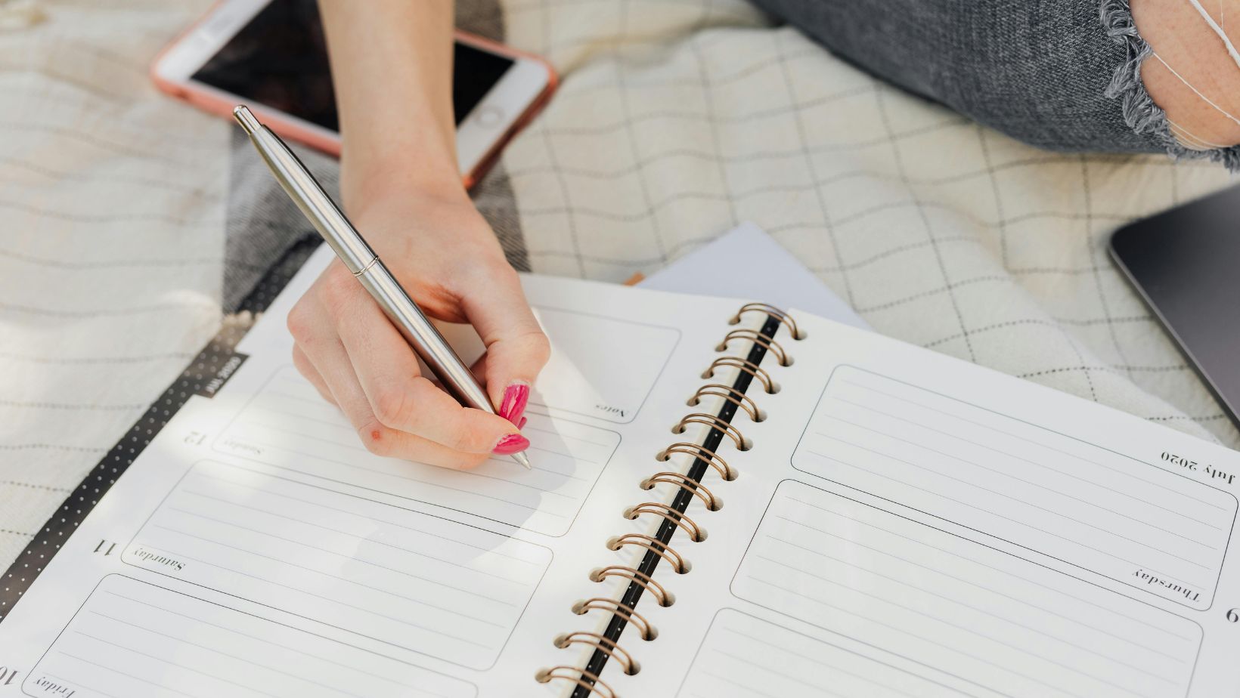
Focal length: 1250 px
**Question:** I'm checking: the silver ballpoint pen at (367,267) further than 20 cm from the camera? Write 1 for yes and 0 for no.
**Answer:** 1

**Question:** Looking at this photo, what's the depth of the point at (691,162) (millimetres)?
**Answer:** 472

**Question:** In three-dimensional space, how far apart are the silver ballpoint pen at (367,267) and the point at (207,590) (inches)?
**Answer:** 4.0

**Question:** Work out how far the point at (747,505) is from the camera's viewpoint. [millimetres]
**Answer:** 350

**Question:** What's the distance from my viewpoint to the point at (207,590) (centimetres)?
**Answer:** 34.9

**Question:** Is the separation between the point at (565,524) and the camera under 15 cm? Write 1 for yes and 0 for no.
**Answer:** 0

